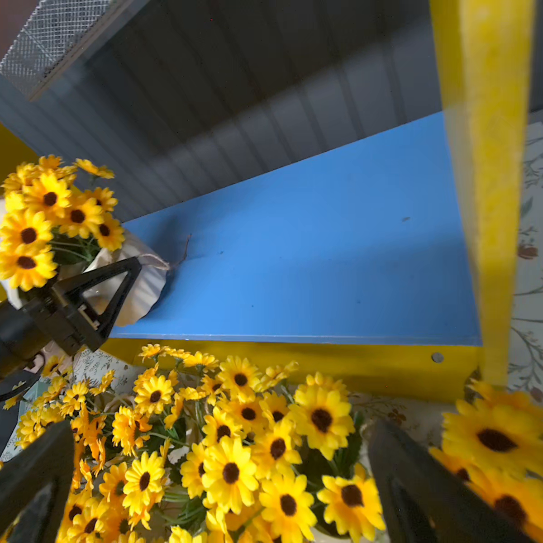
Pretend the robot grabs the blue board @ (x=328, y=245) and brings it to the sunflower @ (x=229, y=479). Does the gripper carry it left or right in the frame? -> Left.
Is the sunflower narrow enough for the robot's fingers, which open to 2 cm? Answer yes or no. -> No.
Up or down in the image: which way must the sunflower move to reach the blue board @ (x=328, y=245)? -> Up.
